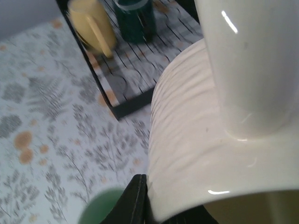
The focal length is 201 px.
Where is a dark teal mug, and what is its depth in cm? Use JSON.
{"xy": [136, 16], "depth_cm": 40.7}
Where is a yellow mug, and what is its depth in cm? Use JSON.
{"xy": [89, 25], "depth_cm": 40.2}
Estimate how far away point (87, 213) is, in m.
0.227
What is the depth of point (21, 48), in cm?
55.3
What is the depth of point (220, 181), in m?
0.059
